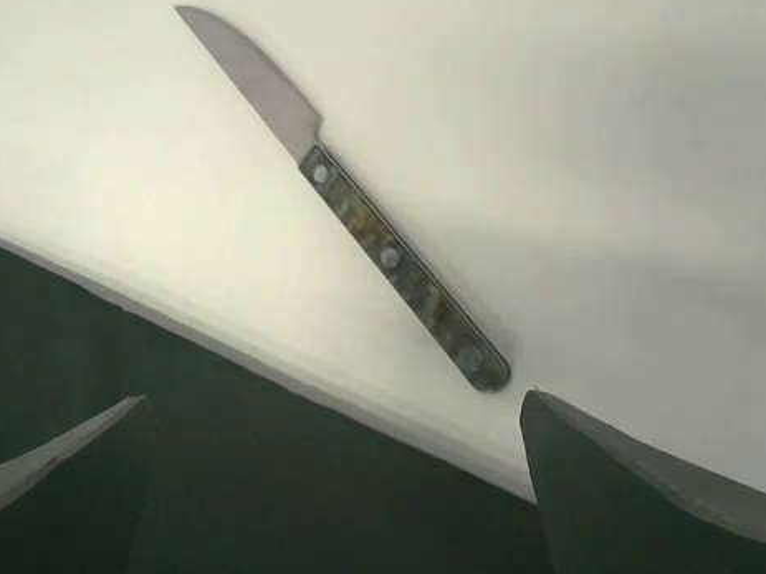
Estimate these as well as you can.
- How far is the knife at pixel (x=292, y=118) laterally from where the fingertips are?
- left: 1.9cm
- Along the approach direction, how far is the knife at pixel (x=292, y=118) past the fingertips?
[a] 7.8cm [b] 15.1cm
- [b]
